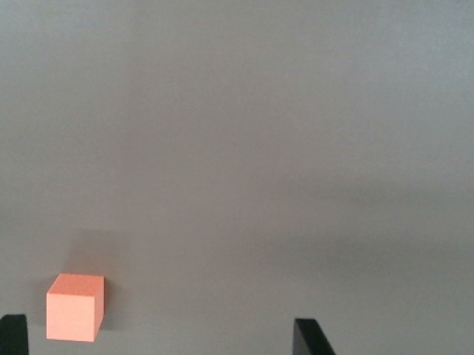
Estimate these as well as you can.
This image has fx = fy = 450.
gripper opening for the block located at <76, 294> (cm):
6.9
